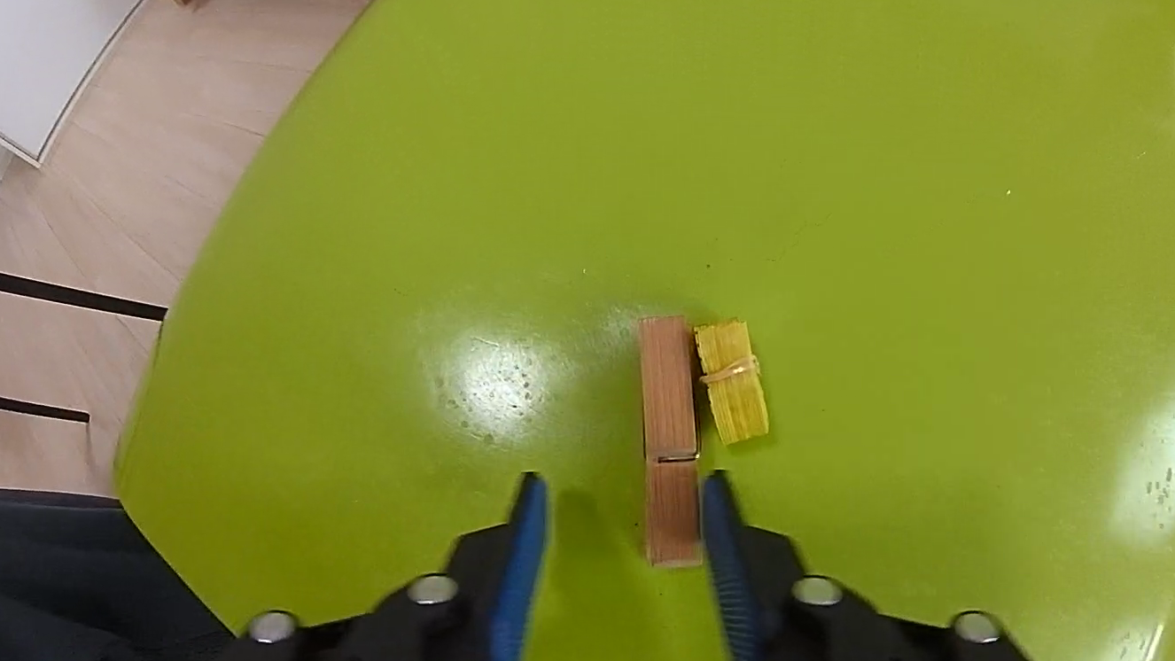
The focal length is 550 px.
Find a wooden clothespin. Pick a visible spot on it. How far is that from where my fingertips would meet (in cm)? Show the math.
Where the fingertips would meet: pixel (624, 505), depth: about 12.9 cm
Wooden clothespin: pixel (666, 346), depth: about 12.9 cm
Forward = object depth - fingertip depth = 12.9 - 12.9 = 0.0 cm
Right of the fingertips: about 1.0 cm
Down from the fingertips: about -3.9 cm
Straight-line distance = sqrt(forward^2 + right^2 + down^2) = sqrt(0.0^2 + 1.0^2 + (-3.9)^2) = 4.0 cm
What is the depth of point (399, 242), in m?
0.161
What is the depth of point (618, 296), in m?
0.149
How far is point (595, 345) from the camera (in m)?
0.146
